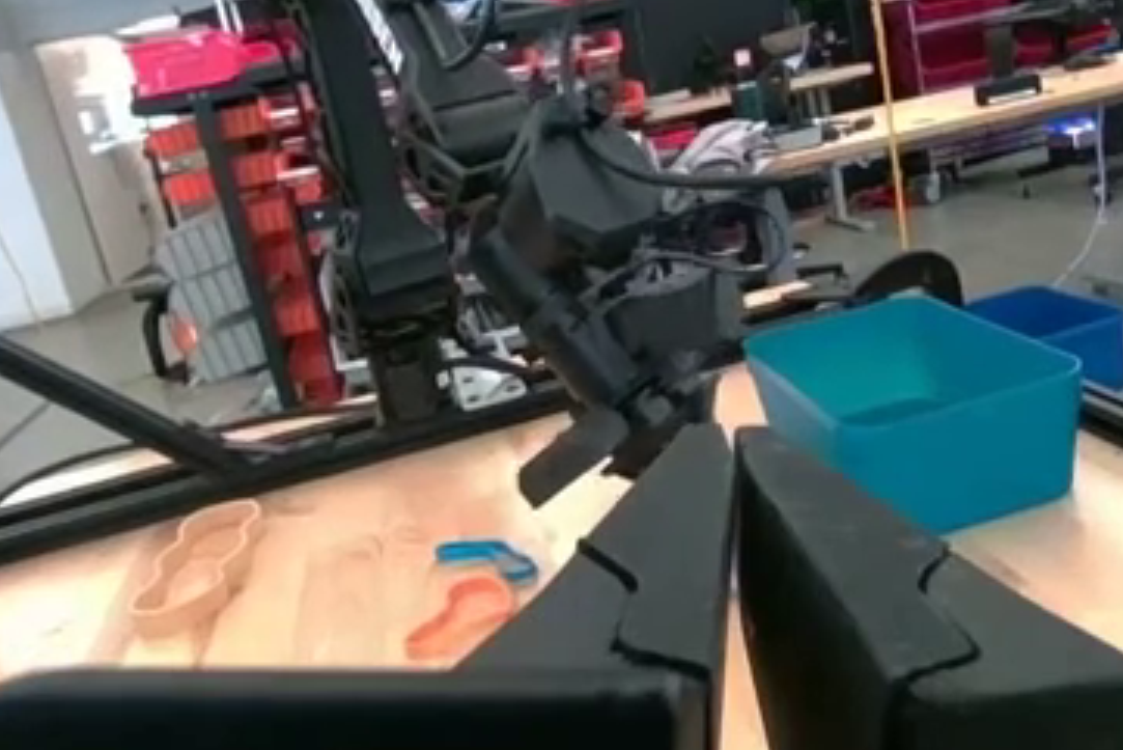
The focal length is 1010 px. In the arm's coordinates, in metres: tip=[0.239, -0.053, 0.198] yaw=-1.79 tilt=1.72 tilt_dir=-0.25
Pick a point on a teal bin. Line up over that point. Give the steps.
Teal bin: at (981, 409)
Where the gripper would land: below the image
Offset right in the image ≈ 0.131 m
Offset up in the image ≈ 0.355 m
Image right, in the arm's axes = (cos(yaw), sin(yaw)) = (cos(-1.79), sin(-1.79)) = (-0.217, -0.976)
Image up, in the arm's axes = (-sin(yaw), cos(yaw)) = (0.976, -0.217)
Move = offset right × image right + offset up × image up = 0.131 × (-0.217, -0.976) + 0.355 × (0.976, -0.217) = (0.318, -0.205) m
Goal = tip + move = (0.239, -0.053) + (0.318, -0.205) = (0.557, -0.258) m
Distance to move = √(0.318² + (-0.205)²) = 0.378 m
Lined up to begin with (within 0.02 m)? 0.378 ≥ 0.02, so no
